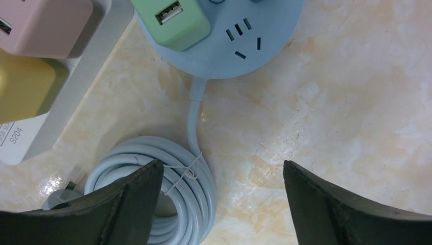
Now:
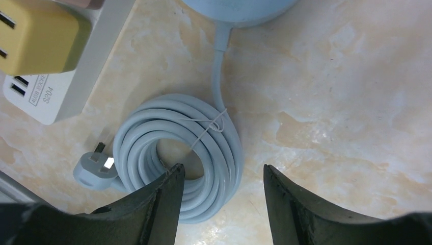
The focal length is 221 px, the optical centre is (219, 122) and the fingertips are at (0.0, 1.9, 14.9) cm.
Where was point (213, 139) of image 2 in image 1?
[188, 186]
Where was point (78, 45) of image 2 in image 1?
[54, 91]
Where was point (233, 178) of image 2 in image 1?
[206, 220]
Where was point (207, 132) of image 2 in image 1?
[182, 179]
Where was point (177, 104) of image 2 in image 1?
[153, 149]
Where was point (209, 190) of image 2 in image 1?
[184, 231]
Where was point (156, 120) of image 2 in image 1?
[131, 166]
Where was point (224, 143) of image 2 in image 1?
[198, 188]
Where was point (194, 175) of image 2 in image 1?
[168, 212]
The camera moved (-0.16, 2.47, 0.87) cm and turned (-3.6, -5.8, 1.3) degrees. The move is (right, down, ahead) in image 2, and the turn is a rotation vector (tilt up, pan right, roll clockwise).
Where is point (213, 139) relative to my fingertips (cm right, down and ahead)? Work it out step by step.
In image 1: (188, 186)
Lens distortion: small
Without the rotation = (188, 186) rotated by (3.6, 5.8, -1.3) degrees = (212, 171)
Parallax in y = 171 - 139 = 32 px
Pixels from centre = 171 - 122 = 49 px
Depth = (focal length * move down - pixels from centre * move ahead) / parallax = (221 * 2.47 - 49 * 0.87) / 32 = (545.87 - 42.63) / 32 = 503.24 / 32 = 15.7 cm
Right of the camera = (x - centre x) * depth / focal length = (213 - 219) * 15.7 / 221 = -0.4 cm
Down from the camera = (y - centre y) * depth / focal length = (139 - 122) * 15.7 / 221 = 1.2 cm
Offset = (right, down, depth) - fingertips = (-0.4, 1.2, 15.7) - (0.0, 1.9, 14.9) = (-0.4, -0.7, 0.8) cm
Would closing now pinch that exact spot? maybe
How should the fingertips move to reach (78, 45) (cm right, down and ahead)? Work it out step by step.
In image 1: (54, 91)
Lens distortion: small
Without the rotation = (54, 91) rotated by (3.6, 5.8, -1.3) degrees = (84, 83)
Parallax in y = 83 - 45 = 38 px
Pixels from centre = 83 - 122 = -39 px
Depth = (focal length * move down - pixels from centre * move ahead) / parallax = (221 * 2.47 - (-39) * 0.87) / 38 = (545.87 - (-33.93)) / 38 = 579.8 / 38 = 15.3 cm
Right of the camera ≈ -9.9 cm
Down from the camera ≈ -5.4 cm
Offset = (right, down, depth) - fingertips = (-9.9, -5.4, 15.3) - (0.0, 1.9, 14.9) = (-9.9, -7.3, 0.4) cm
Would closing now pinch that exact spot? no
